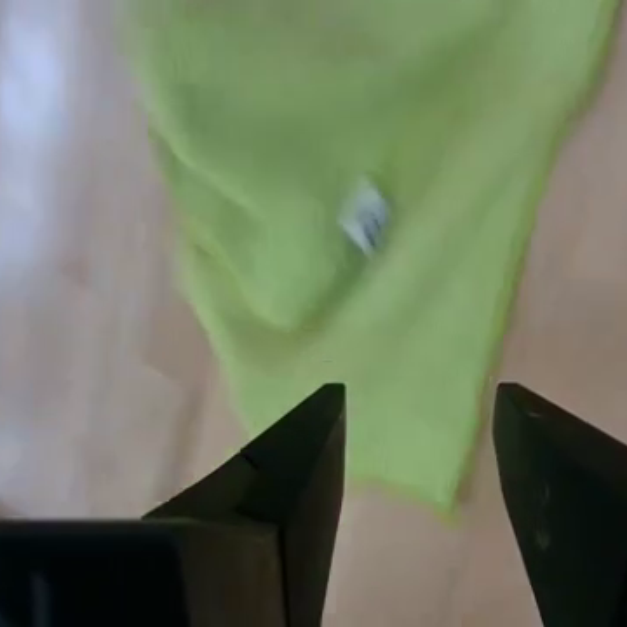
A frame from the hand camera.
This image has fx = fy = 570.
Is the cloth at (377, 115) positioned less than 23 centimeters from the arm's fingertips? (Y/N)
Y

